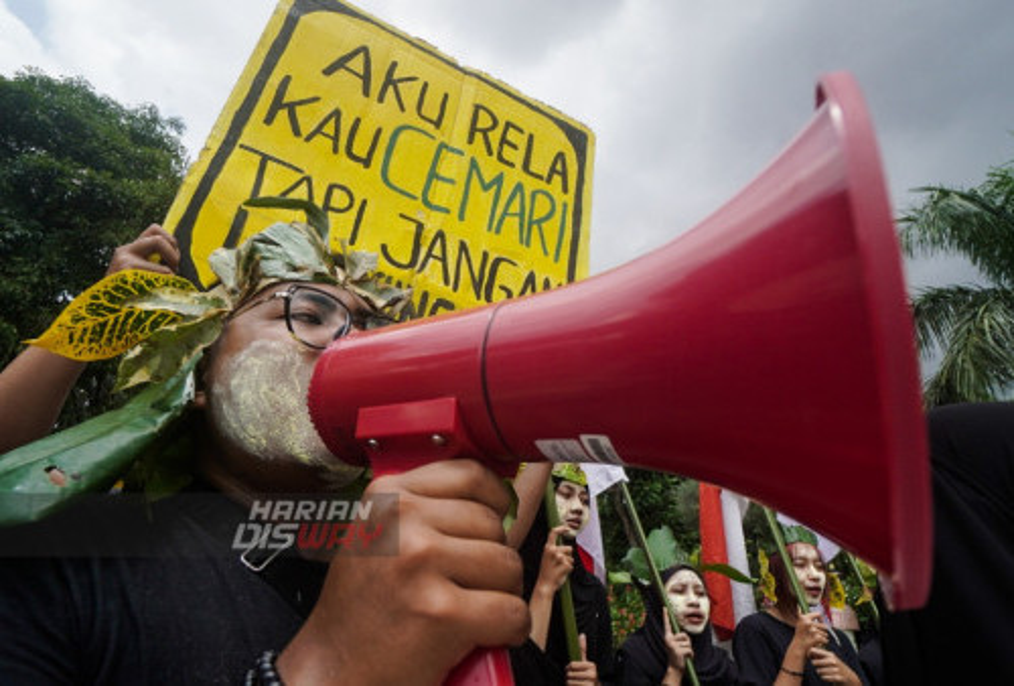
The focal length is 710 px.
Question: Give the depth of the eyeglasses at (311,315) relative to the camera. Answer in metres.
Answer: 0.581

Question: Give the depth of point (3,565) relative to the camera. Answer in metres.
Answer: 0.449

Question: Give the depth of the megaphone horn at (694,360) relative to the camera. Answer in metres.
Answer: 0.395

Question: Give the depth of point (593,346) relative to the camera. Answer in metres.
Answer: 0.422

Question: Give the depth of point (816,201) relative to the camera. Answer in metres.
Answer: 0.356

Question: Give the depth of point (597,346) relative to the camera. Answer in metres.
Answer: 0.421

